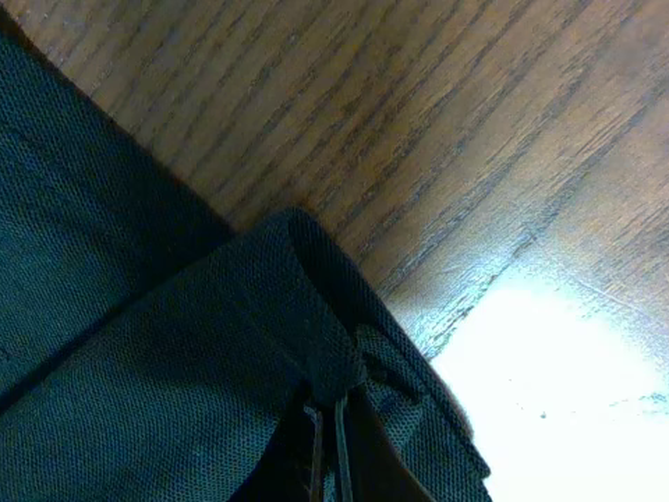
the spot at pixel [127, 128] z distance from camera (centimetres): 9.4
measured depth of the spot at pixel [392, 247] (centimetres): 9.8
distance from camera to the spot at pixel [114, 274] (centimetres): 10.4
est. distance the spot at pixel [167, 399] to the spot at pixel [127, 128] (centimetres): 6.4
